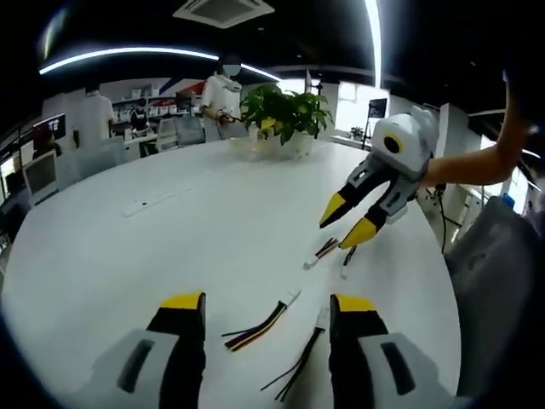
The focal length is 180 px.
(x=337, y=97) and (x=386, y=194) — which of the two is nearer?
(x=386, y=194)

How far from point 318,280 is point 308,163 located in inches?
22.94

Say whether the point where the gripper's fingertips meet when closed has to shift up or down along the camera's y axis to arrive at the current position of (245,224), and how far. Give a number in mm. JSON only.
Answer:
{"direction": "up", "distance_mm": 32}

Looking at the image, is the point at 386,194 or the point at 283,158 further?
the point at 283,158

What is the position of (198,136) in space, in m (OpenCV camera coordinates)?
(-1.092, -1.149, 2.399)

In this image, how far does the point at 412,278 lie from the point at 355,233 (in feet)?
0.408

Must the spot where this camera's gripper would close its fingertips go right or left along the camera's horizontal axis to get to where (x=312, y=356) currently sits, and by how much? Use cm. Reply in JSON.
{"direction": "right", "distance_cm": 3.8}

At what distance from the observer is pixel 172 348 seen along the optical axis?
0.047 m

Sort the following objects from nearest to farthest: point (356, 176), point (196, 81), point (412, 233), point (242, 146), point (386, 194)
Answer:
point (386, 194) < point (356, 176) < point (412, 233) < point (242, 146) < point (196, 81)

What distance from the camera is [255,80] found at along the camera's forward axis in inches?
203.65

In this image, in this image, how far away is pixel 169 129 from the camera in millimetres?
2143

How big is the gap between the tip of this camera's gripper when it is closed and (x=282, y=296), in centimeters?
5.9

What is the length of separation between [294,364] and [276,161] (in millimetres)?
647

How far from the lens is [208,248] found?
226mm

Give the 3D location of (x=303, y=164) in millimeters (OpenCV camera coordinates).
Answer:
(126, -187, 667)

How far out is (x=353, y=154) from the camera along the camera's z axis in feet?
3.710

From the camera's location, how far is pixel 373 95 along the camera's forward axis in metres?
3.954

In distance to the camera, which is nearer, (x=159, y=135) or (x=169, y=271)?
(x=169, y=271)

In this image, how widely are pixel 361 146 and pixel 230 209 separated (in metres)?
3.494

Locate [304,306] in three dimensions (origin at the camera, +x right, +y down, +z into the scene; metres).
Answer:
(0.033, 0.093, 0.160)

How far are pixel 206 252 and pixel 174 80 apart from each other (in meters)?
6.485

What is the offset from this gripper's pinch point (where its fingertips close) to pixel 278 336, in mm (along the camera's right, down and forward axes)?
(10, 58, 6)

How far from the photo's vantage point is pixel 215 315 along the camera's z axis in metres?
0.143

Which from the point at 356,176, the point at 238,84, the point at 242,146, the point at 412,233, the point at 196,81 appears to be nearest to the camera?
the point at 356,176

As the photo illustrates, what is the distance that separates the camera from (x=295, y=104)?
1.905 feet

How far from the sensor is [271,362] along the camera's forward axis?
108mm

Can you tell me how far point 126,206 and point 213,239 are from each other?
0.811 ft
